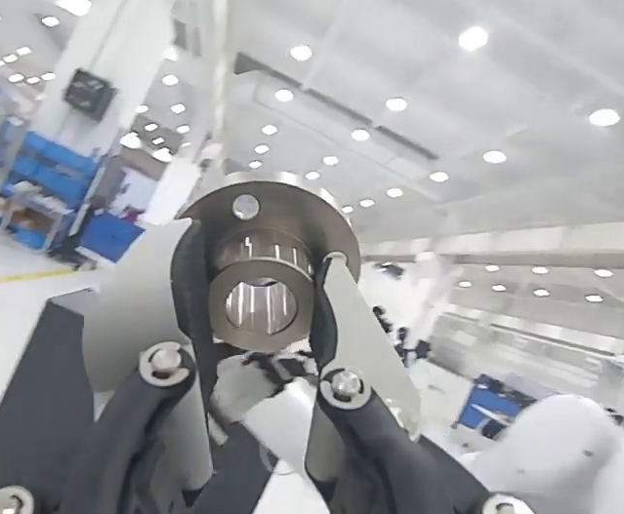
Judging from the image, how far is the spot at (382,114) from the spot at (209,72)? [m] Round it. 2.6 m
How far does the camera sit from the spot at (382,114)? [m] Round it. 6.9 m
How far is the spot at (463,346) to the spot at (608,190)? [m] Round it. 3.0 m
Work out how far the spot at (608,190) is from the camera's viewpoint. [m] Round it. 6.4 m
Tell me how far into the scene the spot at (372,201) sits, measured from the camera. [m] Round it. 8.2 m
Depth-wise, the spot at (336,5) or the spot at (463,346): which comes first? The spot at (336,5)
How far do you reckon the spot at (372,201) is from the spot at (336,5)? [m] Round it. 3.4 m
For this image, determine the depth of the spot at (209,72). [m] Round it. 6.6 m
